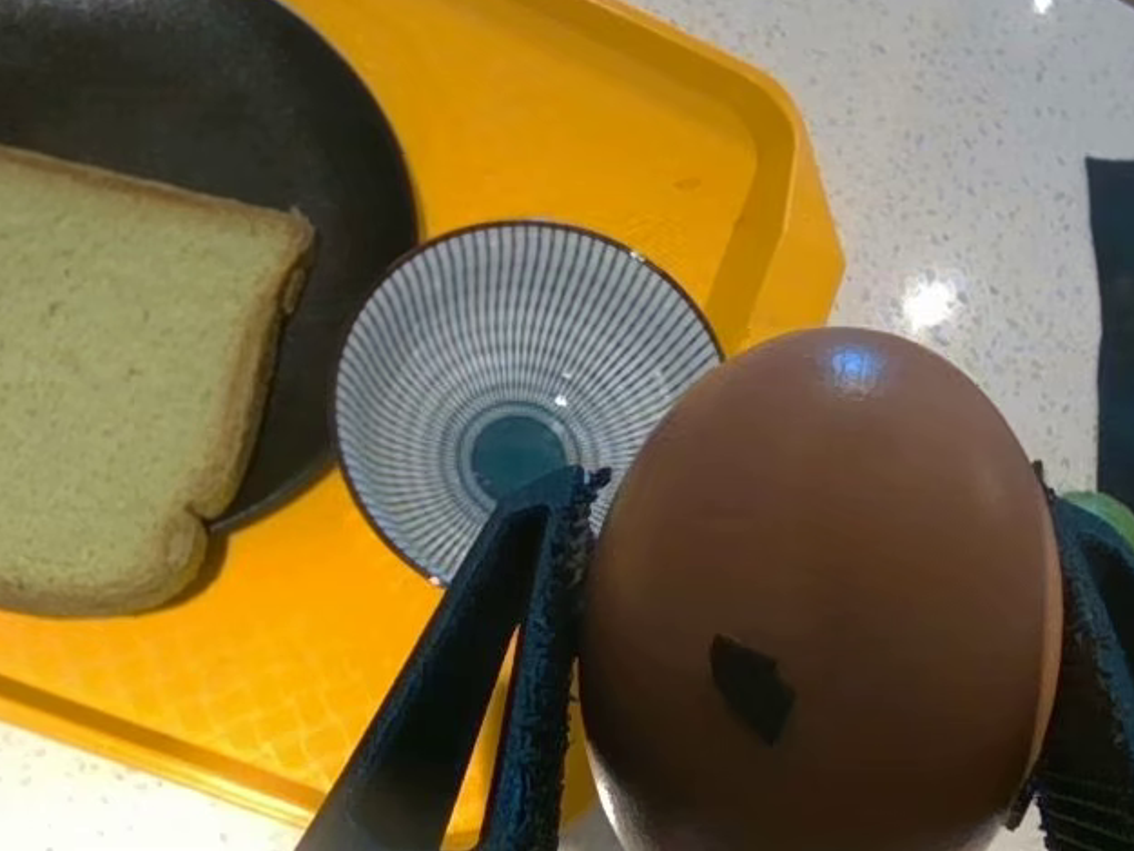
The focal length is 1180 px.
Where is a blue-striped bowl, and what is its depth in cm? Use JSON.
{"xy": [528, 342], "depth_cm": 37.3}
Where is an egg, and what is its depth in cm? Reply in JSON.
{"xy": [762, 505], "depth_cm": 9.3}
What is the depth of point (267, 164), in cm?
37.0
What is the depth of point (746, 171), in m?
0.43
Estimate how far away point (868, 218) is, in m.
0.44
